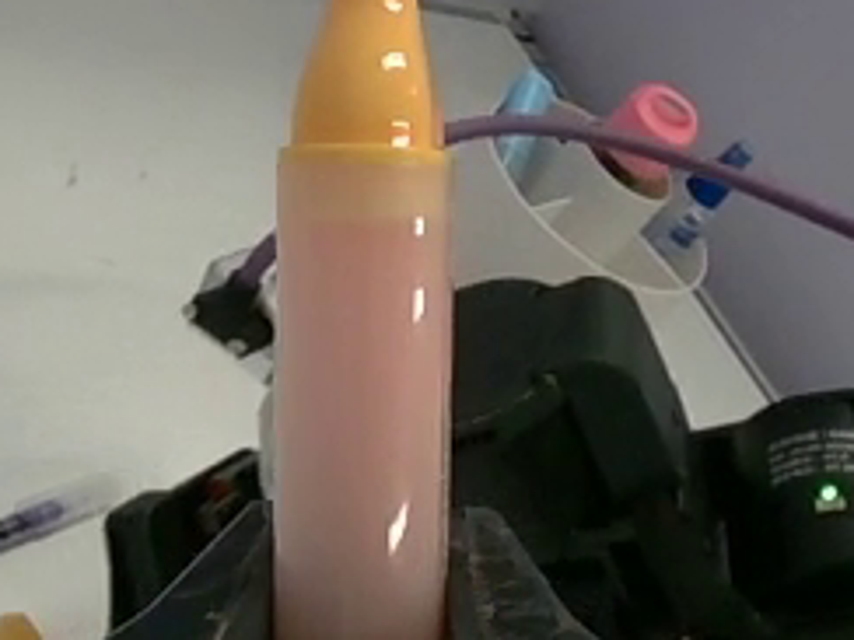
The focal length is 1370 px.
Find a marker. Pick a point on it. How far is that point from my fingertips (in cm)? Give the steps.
Where the fingertips would meet: pixel (372, 529), depth ≈ 14.9 cm
Marker: pixel (362, 396), depth ≈ 11.2 cm
Forward = object depth − fingertip depth = 11.2 − 14.9 = -3.7 cm
Right of the fingertips ≈ 0.1 cm
Down from the fingertips ≈ -1.5 cm
Straight-line distance = √(forward² + right² + down²) = √((-3.7)² + 0.1² + (-1.5)²) = 4.0 cm
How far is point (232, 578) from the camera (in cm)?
11.7
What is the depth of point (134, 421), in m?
0.582
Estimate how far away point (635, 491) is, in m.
0.342
